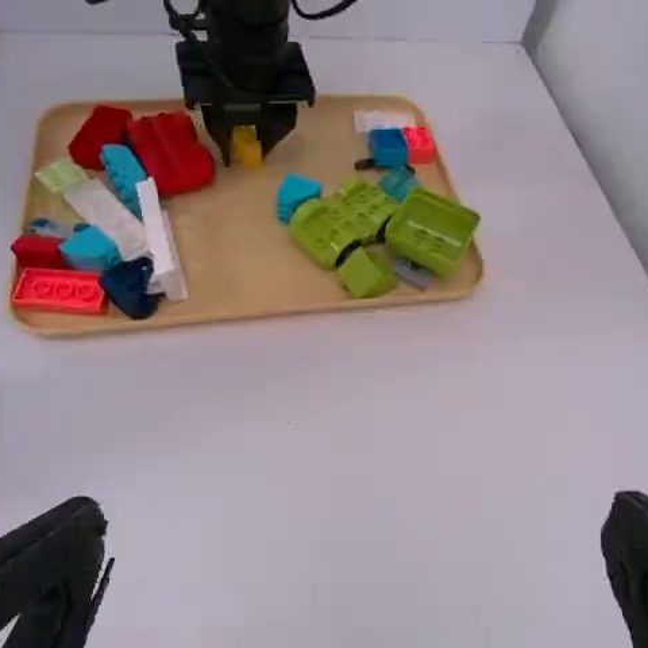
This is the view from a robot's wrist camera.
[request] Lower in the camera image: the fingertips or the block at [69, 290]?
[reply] The fingertips
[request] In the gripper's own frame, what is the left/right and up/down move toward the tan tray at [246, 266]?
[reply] Left: 9.2 centimetres / down: 7.3 centimetres
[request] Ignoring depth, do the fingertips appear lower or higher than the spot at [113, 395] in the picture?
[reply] Lower
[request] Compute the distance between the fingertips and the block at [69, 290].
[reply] Around 38.0 centimetres
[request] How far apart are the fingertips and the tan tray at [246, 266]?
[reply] Around 37.0 centimetres
